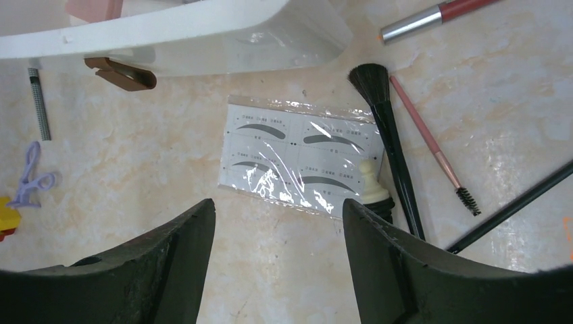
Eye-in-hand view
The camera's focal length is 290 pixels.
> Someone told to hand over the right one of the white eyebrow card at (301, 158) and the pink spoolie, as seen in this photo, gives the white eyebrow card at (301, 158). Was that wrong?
Yes.
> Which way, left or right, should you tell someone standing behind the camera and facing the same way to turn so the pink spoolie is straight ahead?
Right.
